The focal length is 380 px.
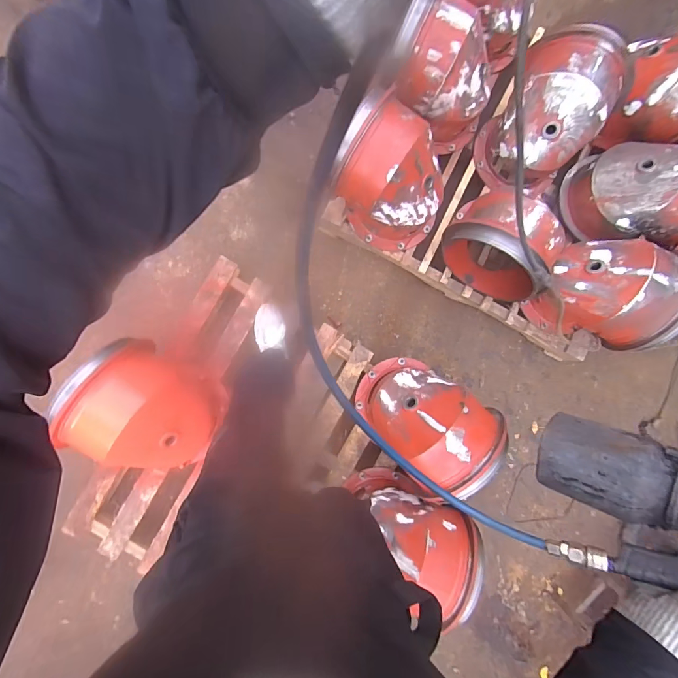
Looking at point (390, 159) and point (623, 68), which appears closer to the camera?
point (390, 159)

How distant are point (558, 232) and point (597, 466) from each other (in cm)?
82.2

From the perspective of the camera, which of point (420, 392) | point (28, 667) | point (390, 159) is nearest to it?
point (390, 159)

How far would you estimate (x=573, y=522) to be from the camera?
1.44m

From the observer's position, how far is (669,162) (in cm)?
114.5

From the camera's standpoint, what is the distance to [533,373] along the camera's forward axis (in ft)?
4.94

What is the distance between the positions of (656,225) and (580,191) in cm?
26.7

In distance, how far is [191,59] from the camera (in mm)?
101

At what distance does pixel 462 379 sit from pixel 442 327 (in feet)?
0.75

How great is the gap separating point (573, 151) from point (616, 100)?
17.1cm

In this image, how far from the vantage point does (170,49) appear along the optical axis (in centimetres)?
9.8

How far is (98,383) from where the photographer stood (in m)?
0.94

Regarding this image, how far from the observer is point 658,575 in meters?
0.37

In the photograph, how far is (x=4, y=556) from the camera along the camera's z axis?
0.15 m

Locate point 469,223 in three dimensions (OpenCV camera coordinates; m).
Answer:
(0.382, -0.338, 1.104)

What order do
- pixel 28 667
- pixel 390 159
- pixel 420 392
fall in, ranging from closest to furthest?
pixel 390 159, pixel 420 392, pixel 28 667

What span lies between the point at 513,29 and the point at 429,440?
1.37m

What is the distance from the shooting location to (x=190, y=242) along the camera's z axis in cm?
136.6

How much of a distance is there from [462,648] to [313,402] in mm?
1144

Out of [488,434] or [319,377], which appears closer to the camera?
[488,434]

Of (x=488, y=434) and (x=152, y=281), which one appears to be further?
(x=152, y=281)

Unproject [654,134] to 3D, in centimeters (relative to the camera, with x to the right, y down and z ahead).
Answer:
(105.1, -68.3, 125.5)

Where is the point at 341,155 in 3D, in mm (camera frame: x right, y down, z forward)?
(8, -501, 1029)
